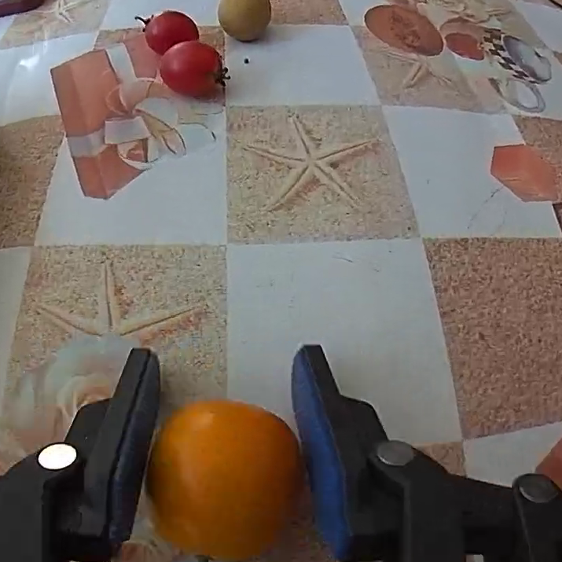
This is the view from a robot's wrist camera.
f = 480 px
The red tomato located at (193, 68) — how wide is it in reality, in centimetres?
Around 2.5 centimeters.
Who's closer to the camera, the red tomato located at (193, 68) or the orange located at (224, 466)?
The orange.
